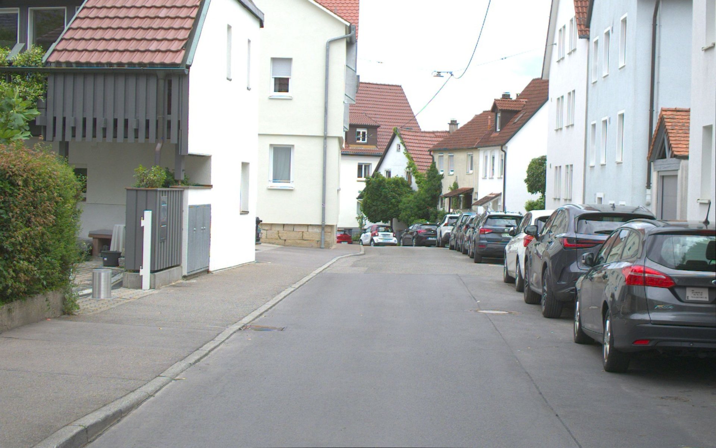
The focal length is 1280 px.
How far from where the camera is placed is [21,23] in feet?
100

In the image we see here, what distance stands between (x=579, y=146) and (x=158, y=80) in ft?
93.2

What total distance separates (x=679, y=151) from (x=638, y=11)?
6.35 metres

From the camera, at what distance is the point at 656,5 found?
113ft

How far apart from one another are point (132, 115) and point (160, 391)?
1348 centimetres

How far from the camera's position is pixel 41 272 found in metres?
13.6

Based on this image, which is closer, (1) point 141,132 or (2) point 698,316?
(2) point 698,316

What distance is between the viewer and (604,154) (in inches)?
1682

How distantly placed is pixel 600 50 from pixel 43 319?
33.2m

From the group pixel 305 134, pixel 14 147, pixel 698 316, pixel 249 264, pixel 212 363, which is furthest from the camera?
pixel 305 134

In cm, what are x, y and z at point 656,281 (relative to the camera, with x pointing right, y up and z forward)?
(271, -55, 1149)

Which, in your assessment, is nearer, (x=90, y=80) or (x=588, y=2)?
(x=90, y=80)

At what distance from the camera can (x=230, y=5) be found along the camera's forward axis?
2513cm

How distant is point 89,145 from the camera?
25855 millimetres

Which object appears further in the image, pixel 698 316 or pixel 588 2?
pixel 588 2

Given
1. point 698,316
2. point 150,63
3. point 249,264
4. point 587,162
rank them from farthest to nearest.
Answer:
point 587,162 > point 249,264 > point 150,63 > point 698,316

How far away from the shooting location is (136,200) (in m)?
25.5

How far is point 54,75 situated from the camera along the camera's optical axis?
23.7 m

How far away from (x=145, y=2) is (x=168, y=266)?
612 cm

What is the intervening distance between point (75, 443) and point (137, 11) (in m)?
17.8

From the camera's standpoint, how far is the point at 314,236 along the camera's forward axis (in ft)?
142

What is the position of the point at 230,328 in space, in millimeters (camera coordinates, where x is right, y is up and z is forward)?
(-1491, -1290, 15201)

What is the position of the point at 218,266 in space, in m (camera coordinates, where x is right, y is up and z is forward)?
(-2.63, -0.91, 24.60)
